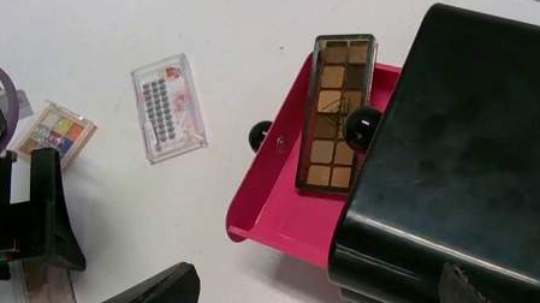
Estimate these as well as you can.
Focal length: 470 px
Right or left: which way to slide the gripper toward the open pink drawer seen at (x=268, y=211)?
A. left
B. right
A.
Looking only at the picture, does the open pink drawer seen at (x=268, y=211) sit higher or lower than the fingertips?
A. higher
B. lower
A.
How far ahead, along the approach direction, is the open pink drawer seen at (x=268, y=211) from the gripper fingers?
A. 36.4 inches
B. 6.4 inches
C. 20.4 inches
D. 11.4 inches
B.
